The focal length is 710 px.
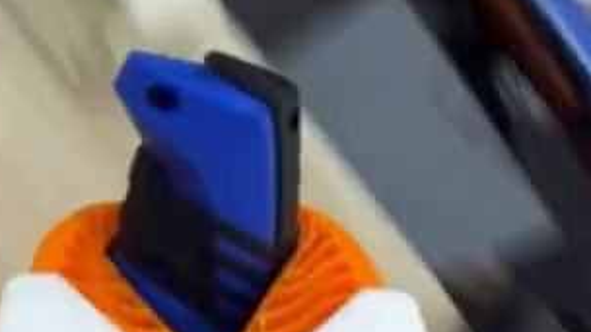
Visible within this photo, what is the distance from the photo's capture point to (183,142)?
0.151m

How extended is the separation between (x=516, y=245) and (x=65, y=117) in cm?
118.8

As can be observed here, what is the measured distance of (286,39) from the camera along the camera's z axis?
2.259m

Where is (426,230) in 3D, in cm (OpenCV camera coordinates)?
(26.2, 13.1, 149.9)

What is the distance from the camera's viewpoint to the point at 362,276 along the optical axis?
5.83 inches

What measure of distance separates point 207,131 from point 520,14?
1.270 meters

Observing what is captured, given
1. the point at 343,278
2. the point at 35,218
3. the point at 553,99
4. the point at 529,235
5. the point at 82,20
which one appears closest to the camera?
the point at 343,278

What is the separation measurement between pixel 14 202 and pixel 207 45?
0.697ft

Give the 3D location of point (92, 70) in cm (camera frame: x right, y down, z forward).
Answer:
(-12.3, -5.8, 41.8)

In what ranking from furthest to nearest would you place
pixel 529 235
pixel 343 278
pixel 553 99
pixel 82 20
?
pixel 529 235 → pixel 553 99 → pixel 82 20 → pixel 343 278

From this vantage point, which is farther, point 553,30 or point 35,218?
point 553,30

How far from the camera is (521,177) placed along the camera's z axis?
1415 millimetres

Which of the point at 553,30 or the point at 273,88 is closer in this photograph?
the point at 273,88

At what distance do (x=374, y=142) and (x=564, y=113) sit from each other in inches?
14.26

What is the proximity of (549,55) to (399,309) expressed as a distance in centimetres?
127.1

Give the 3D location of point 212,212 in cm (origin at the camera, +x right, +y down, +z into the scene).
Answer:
(-1.8, 1.0, 15.3)

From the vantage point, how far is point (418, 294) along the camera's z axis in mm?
572

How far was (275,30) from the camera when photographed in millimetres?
2230

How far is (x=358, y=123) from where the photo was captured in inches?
58.95

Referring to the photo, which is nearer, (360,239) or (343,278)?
(343,278)

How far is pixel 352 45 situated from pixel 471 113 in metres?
0.266

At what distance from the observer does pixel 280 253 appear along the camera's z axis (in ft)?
0.503

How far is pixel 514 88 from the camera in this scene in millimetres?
1412
